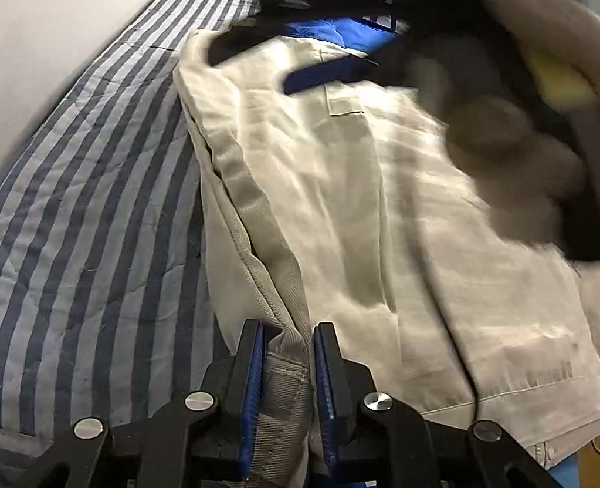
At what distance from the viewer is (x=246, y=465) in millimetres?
65

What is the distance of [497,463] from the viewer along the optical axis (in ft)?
0.183

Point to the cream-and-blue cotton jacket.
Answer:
[378, 221]

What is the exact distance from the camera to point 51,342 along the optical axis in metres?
0.161

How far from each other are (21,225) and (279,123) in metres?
0.230

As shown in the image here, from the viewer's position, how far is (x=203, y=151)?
0.193 m

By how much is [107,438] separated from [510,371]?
0.260 metres

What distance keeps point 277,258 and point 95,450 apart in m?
0.119

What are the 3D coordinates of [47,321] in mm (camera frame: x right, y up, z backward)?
(-144, -45, -166)

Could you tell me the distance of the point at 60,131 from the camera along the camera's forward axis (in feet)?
0.799

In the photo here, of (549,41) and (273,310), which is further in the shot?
(273,310)

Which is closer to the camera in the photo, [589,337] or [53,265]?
[53,265]

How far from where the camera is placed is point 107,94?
291 millimetres

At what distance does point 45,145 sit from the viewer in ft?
0.752

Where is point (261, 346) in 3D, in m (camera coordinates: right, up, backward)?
(-0.012, -0.032, -0.109)

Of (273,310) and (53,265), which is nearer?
(273,310)

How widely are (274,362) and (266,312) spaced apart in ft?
0.065

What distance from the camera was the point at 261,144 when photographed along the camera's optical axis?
288mm
